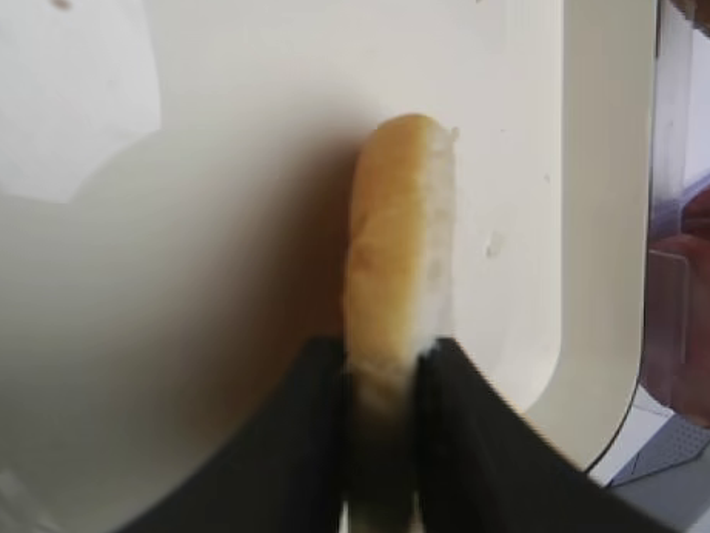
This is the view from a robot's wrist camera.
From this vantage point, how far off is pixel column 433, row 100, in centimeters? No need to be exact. 18 cm
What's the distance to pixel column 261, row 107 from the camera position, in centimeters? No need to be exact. 14 cm
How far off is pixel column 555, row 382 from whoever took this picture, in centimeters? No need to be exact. 25 cm
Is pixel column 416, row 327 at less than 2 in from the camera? No
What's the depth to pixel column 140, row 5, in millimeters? 123 mm
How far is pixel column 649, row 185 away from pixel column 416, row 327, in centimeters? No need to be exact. 14 cm
